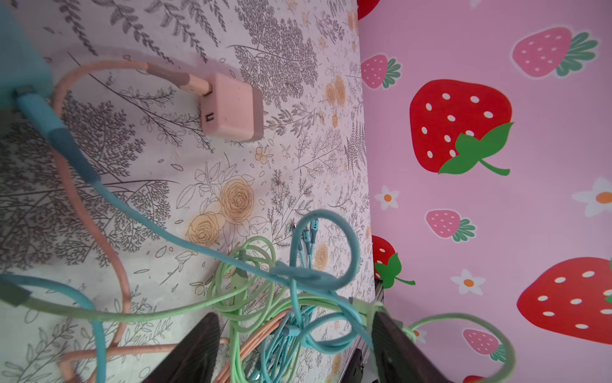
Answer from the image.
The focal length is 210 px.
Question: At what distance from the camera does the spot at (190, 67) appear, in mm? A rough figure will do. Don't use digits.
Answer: one hundred fifty-seven millimetres

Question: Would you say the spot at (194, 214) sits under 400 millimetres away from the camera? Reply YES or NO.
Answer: YES

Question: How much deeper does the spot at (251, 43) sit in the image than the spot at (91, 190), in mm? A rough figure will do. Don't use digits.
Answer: eighty-nine millimetres

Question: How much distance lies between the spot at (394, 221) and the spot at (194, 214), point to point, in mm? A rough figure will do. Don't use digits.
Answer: four hundred ninety-eight millimetres

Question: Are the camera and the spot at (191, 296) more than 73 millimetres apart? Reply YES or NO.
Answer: YES

